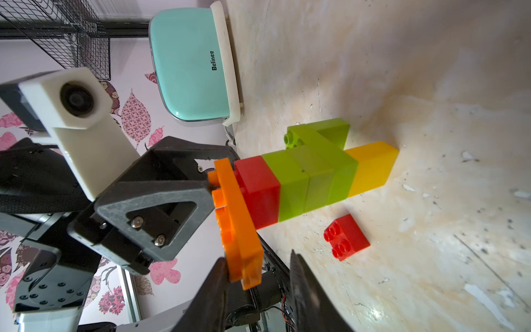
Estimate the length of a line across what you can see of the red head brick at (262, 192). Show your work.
True size ≈ 4.3 cm
Endpoints: (250, 158), (274, 223)
Size in the image = √((274 − 250)² + (223 − 158)²) = 69 px
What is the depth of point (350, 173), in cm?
12.5
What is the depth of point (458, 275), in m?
0.114
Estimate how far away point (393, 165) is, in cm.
14.0
